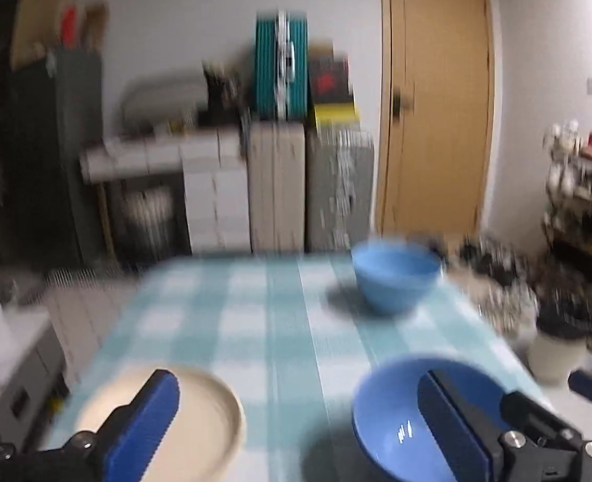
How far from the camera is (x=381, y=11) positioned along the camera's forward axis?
1714mm

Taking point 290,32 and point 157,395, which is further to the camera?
point 290,32

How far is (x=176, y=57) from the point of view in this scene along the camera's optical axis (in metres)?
1.75

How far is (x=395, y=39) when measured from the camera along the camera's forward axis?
5.890 feet

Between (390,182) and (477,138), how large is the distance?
80.8 cm

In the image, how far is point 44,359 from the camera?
1.882 ft

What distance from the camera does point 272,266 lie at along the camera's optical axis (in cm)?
72.2

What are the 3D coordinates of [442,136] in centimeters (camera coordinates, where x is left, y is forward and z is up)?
(-104.8, 205.3, 78.3)

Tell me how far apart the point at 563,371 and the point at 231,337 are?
1171 millimetres

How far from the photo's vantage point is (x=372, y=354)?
442mm

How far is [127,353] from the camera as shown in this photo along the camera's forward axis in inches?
16.58

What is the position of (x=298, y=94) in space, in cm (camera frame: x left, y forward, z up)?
(-1.1, 153.6, 76.2)

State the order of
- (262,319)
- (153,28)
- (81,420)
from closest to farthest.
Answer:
(81,420) → (262,319) → (153,28)

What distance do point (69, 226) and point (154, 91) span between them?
980mm

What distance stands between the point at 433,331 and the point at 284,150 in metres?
1.27

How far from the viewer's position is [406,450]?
0.27 meters

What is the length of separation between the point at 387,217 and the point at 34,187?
7.903 ft

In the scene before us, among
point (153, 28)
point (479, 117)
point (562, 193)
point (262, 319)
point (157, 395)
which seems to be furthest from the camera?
point (479, 117)

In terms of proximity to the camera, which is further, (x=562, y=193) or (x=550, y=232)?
(x=550, y=232)

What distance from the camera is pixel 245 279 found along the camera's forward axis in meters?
0.66

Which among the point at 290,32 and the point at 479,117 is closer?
the point at 290,32

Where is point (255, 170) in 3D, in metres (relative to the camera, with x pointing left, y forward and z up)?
(0.204, 1.594, 0.360)

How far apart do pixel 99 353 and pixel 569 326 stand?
1261mm
